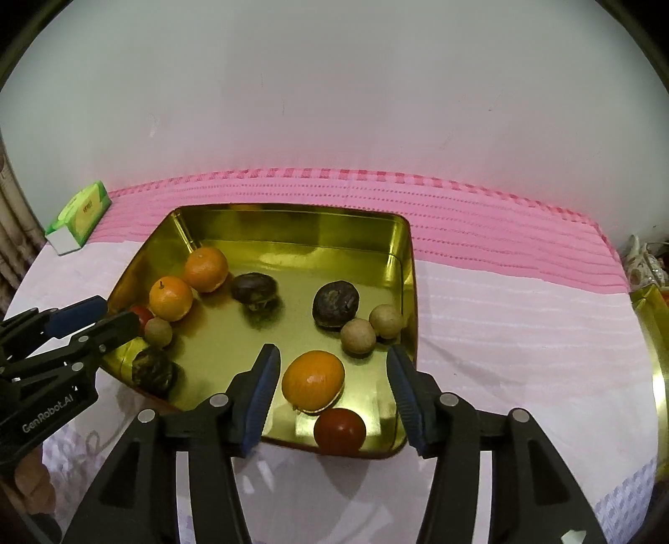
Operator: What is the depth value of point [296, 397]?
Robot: 140 millimetres
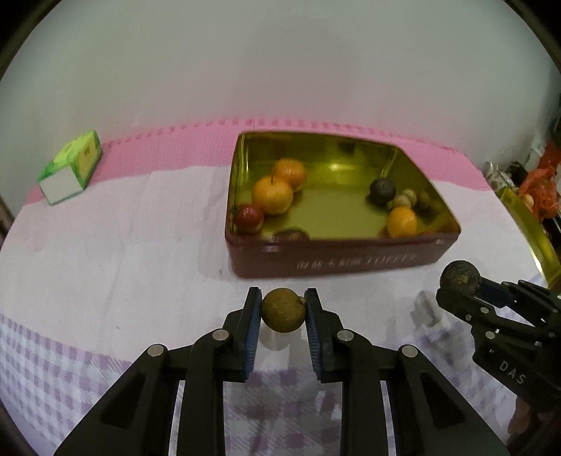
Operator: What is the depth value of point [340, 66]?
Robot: 300 millimetres
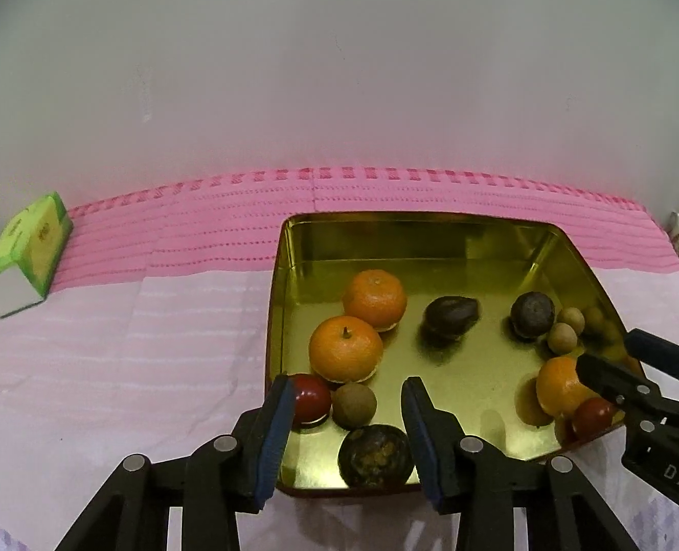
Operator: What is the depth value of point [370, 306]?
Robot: 191 millimetres
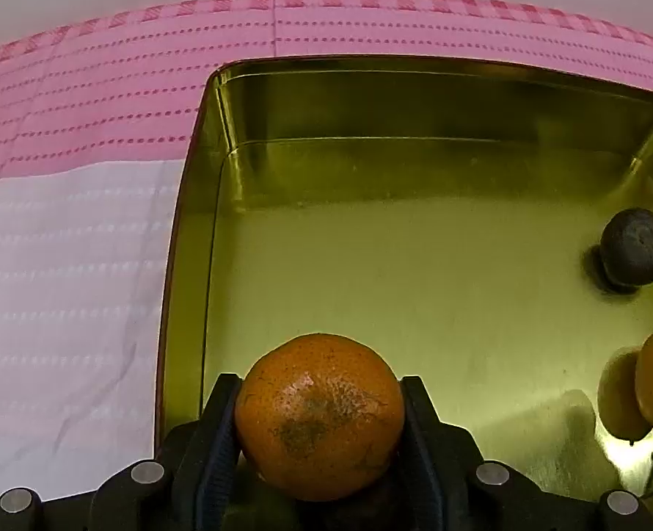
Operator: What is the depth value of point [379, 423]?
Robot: 96 millimetres
